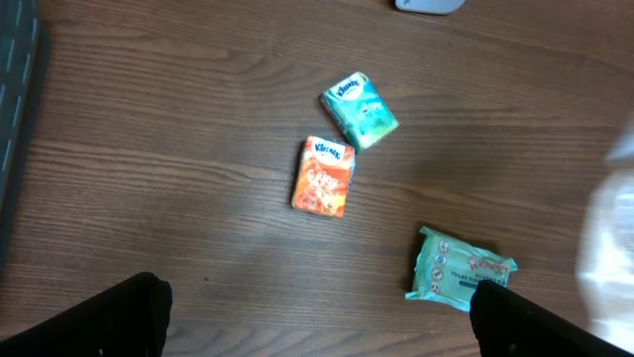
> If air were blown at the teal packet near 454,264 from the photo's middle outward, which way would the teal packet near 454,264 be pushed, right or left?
right
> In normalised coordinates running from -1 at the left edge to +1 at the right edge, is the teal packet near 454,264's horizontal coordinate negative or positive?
positive
